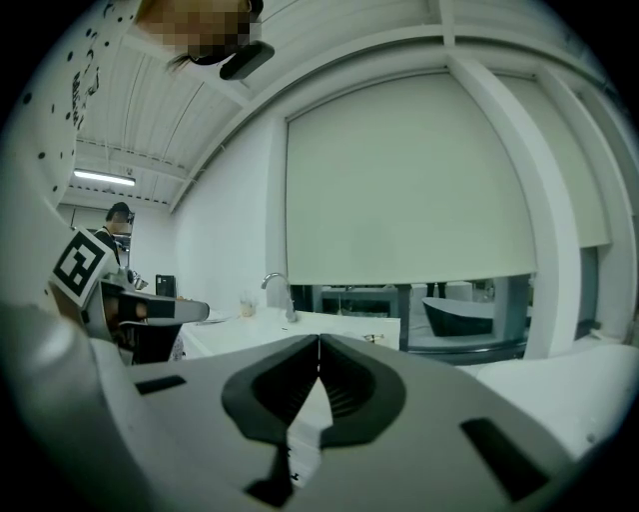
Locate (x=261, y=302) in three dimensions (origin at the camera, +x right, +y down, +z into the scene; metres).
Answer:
(-0.403, 0.305, 0.942)

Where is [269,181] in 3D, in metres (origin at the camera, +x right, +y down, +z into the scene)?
(-0.383, -0.552, 1.001)

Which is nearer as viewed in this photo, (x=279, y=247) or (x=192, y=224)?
(x=279, y=247)

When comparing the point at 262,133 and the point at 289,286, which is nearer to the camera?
the point at 289,286

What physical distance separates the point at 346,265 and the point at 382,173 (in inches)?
23.07

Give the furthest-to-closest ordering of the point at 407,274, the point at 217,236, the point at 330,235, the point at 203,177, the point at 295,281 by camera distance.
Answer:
the point at 203,177, the point at 217,236, the point at 295,281, the point at 330,235, the point at 407,274

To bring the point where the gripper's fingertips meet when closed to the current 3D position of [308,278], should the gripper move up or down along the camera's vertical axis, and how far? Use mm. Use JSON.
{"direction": "down", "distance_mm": 92}

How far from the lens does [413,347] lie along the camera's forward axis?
2.790ft

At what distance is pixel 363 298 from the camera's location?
136.4 cm

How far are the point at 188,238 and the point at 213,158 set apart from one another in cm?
123.8

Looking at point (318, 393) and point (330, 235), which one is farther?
point (330, 235)

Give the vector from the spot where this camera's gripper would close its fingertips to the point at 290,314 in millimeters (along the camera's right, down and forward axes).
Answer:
(-146, 229, 593)

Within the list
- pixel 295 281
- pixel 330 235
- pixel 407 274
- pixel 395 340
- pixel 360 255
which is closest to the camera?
pixel 395 340

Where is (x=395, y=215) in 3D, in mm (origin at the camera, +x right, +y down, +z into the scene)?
(400, -222, 745)

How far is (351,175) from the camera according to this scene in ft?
2.863

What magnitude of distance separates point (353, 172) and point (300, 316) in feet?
3.002

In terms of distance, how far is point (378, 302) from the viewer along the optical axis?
1294 mm

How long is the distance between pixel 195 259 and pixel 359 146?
2.170 meters

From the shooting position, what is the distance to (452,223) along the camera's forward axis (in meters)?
0.602

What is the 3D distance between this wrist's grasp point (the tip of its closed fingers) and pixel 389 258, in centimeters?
74.8

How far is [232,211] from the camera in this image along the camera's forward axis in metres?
1.189

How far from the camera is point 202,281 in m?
1.455

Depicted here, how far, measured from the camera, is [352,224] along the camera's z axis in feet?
2.823

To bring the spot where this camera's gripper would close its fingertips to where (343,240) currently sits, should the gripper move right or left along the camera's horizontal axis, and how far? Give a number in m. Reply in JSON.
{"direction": "right", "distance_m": 0.141}

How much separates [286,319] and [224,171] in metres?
1.694

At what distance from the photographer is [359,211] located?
843mm

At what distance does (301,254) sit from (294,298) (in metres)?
0.360
